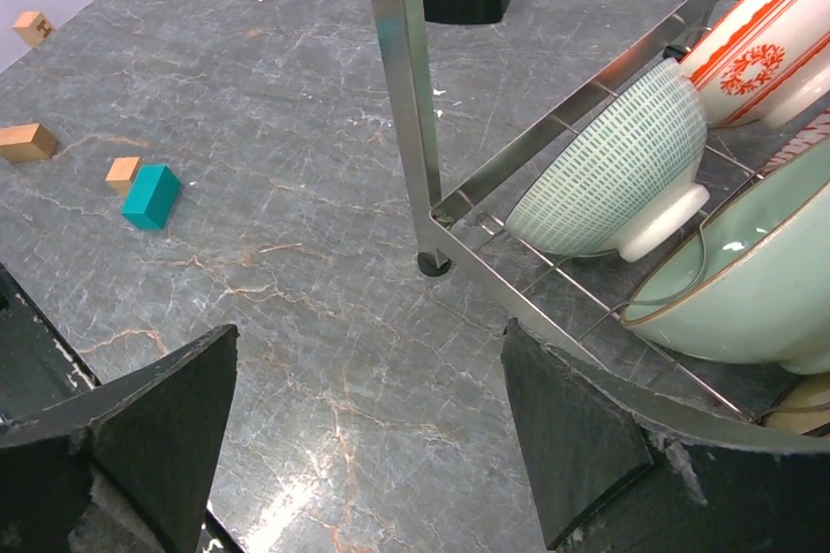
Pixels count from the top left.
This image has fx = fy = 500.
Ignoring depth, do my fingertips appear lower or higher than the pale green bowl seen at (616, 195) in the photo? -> lower
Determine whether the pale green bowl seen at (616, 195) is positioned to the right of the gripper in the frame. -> yes
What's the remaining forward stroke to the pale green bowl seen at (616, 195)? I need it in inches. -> 3.2
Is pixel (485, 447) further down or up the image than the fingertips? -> down
